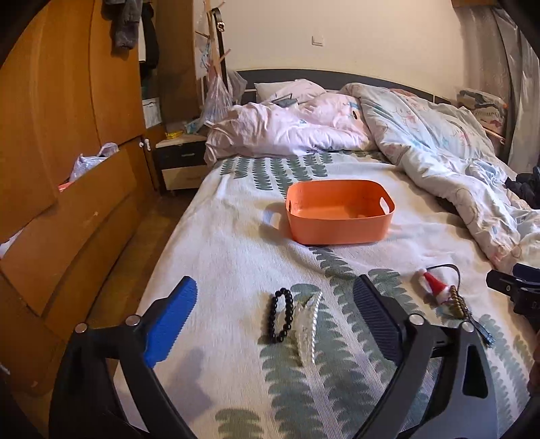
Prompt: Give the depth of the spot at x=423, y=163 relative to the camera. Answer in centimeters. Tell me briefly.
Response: The distance from the camera to the spot at x=423, y=163 is 54.1 centimeters.

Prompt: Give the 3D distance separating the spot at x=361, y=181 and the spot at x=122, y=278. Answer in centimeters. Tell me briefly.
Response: Taking depth into account, the spot at x=361, y=181 and the spot at x=122, y=278 are 106.8 centimeters apart.

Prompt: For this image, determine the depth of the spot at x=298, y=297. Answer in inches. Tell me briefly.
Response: From the lens, the spot at x=298, y=297 is about 11.1 inches away.

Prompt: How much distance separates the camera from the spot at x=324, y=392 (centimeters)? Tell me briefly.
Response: The spot at x=324, y=392 sits 16.4 centimeters from the camera.

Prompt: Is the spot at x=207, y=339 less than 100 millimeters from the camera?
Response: no

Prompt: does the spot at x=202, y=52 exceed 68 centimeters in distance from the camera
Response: yes

